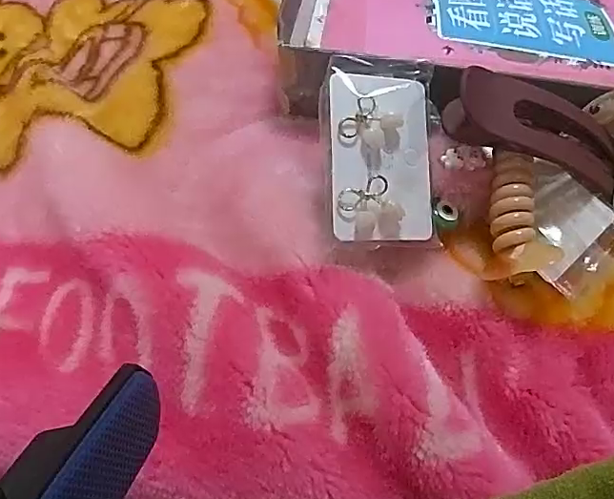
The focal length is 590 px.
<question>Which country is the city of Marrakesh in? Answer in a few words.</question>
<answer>It is in Morocco.</answer>
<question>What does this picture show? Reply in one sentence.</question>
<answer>A fluffy pink blanket with lettering on it has a card of earrings, a hair clip, a coiled hair tie and a pink box lying on it, with a dark gripper finger at the lower left.</answer>
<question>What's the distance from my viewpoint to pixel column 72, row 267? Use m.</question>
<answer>Pixel column 72, row 267 sits about 0.229m away.</answer>
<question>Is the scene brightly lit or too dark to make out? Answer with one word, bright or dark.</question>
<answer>Bright</answer>
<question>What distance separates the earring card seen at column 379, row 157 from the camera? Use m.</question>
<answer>I'd say 0.218m.</answer>
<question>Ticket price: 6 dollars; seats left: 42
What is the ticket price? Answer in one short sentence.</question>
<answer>The ticket price is 6 dollars.</answer>
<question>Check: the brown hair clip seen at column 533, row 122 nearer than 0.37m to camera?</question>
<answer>yes</answer>
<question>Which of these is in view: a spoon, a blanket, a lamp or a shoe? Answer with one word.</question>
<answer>Blanket</answer>
